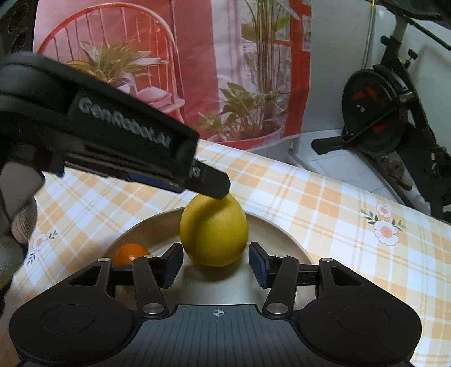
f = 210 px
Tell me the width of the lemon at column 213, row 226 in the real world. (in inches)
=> I'd estimate 1.8 inches.
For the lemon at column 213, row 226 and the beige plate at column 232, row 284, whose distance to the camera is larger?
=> It's the beige plate.
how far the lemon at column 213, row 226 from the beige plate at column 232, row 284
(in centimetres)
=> It's about 6.7 centimetres.
